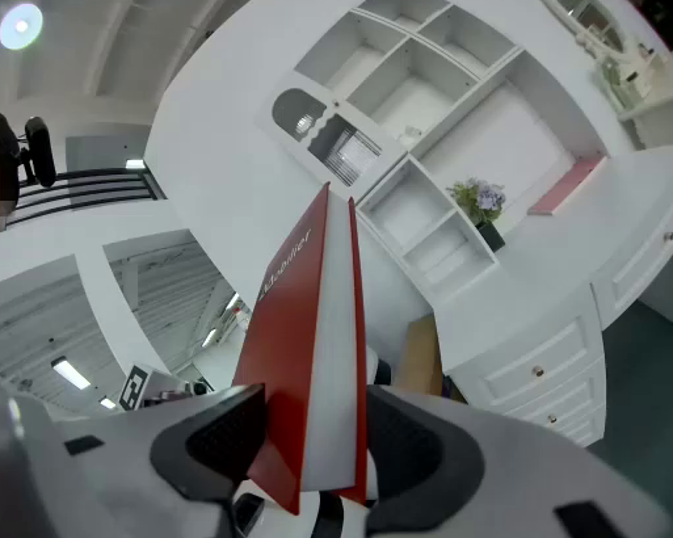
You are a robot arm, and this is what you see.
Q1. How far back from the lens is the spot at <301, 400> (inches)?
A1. Around 3.4in.

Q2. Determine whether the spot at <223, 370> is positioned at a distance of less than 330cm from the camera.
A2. No.

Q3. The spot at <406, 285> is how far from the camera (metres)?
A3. Around 0.937m.

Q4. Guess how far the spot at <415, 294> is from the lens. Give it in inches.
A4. Around 36.6in.

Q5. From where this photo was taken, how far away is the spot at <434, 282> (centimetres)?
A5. Around 90.3cm.

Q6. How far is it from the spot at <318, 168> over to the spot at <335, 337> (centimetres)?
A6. Around 74.3cm.

